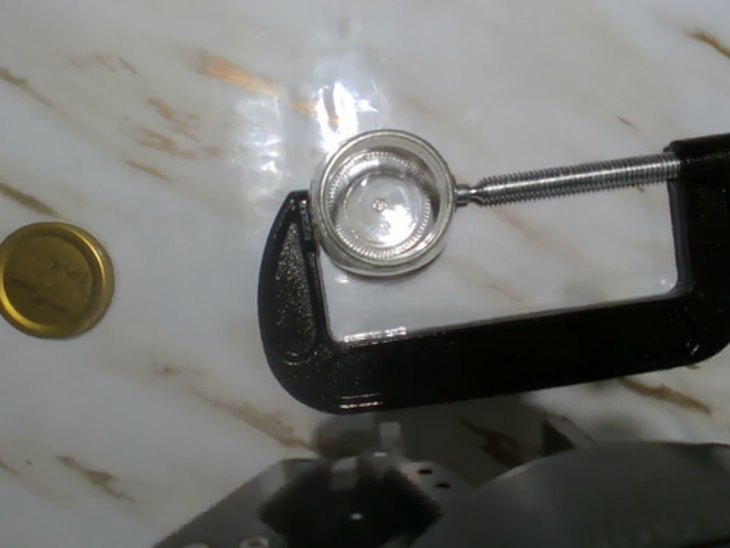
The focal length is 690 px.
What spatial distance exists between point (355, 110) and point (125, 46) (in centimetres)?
14.5

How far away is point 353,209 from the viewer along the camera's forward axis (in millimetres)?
425

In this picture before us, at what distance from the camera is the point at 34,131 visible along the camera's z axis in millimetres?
421

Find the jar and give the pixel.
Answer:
(382, 201)

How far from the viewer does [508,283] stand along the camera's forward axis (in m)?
0.432

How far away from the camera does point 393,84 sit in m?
0.423

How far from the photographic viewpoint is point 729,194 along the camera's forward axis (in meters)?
0.417

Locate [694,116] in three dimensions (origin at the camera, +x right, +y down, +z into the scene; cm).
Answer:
(20.2, -9.7, 42.7)

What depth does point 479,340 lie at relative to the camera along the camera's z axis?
42.2 cm

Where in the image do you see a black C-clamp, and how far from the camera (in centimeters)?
(499, 349), 42.2 centimeters

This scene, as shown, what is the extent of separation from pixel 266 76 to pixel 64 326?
7.76 inches

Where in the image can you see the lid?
(50,280)

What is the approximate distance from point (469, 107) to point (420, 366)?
6.37 inches

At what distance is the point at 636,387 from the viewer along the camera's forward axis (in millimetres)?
438

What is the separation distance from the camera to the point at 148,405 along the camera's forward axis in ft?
1.422

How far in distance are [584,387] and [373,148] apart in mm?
201

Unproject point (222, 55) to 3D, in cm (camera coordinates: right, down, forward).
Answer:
(-8.7, -13.3, 42.0)
